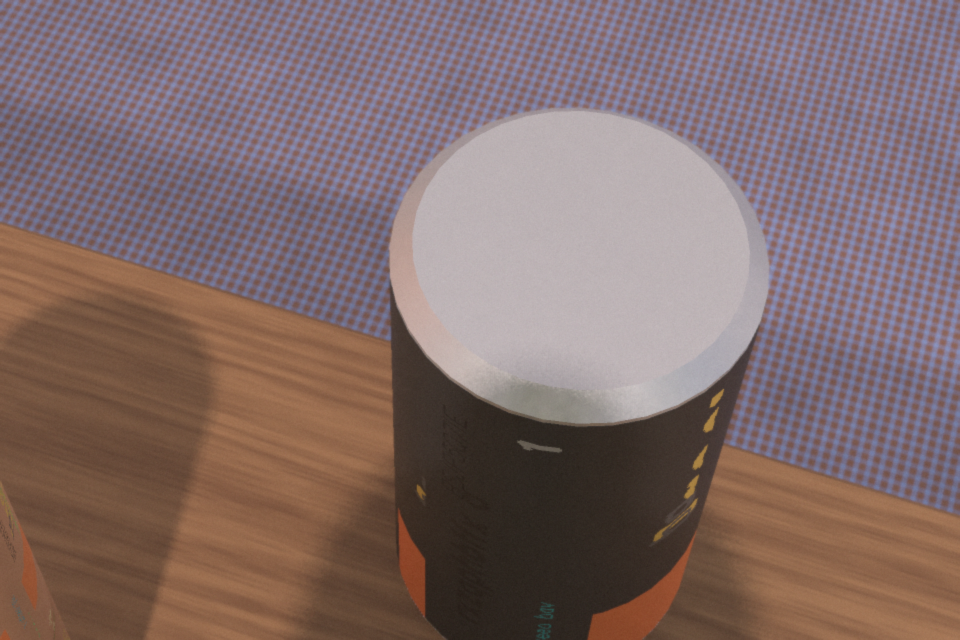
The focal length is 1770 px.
- depth of the can @ (564, 370)
Give it in cm. Write numbers in words.
- Twenty-nine centimetres.
- Does the camera see the surface at (626, 334) at a greater distance than the surface at (649, 634)?
- No.
- Find the distance between the surface at (682, 477) and the camera. Give it in cm. Write numbers in words.
- Thirty-two centimetres.
